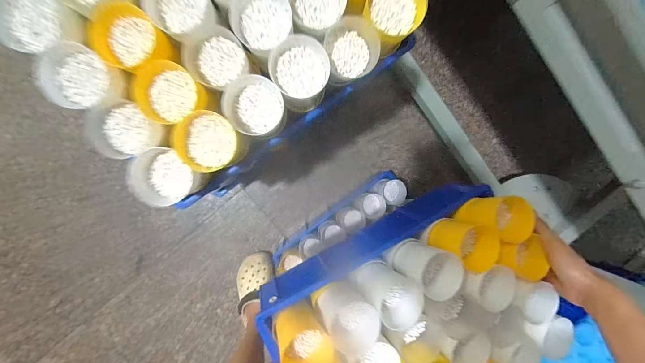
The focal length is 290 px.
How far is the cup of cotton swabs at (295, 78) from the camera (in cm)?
35.7
